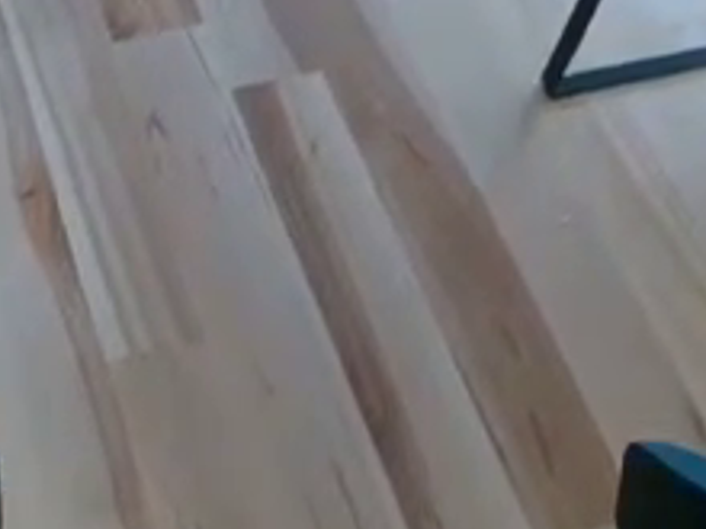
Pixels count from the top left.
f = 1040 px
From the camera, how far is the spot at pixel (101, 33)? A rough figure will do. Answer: Estimated at 47 cm.
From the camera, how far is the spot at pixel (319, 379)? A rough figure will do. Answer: Estimated at 40 cm.
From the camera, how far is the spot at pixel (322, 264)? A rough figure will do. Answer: Estimated at 43 cm.
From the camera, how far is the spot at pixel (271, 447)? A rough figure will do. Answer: Estimated at 39 cm.
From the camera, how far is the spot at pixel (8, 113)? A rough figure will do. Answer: Estimated at 44 cm.
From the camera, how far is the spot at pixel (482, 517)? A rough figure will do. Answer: Estimated at 39 cm.
